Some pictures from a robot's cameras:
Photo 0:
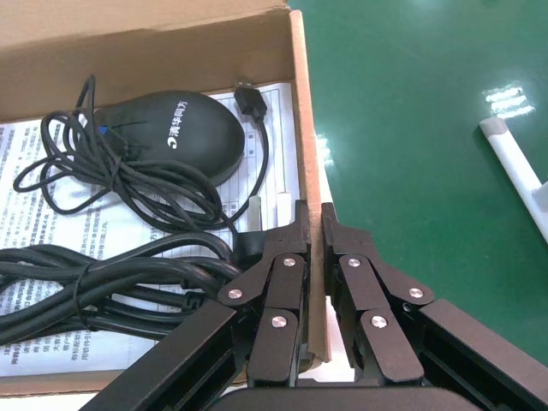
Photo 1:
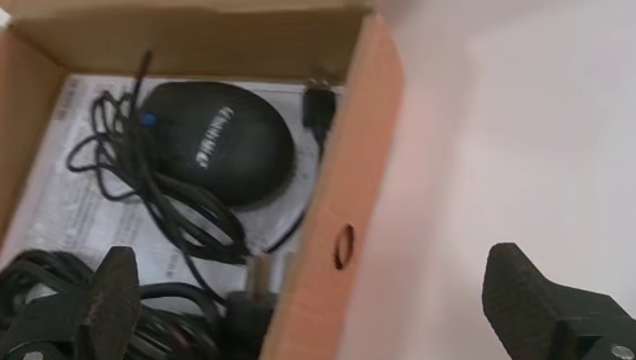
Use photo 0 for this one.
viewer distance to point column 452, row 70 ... 98 cm
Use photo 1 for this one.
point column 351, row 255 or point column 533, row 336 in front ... Point column 533, row 336
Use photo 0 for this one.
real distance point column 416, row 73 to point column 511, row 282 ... 58 cm
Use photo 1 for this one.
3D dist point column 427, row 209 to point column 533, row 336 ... 11 cm
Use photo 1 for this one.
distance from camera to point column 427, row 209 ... 23 cm
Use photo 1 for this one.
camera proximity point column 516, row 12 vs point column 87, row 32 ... Point column 516, row 12
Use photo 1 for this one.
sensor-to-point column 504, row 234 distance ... 21 cm
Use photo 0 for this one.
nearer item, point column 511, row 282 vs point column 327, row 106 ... Point column 511, row 282
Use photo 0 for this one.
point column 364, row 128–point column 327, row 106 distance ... 12 cm
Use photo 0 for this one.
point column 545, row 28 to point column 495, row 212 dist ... 59 cm
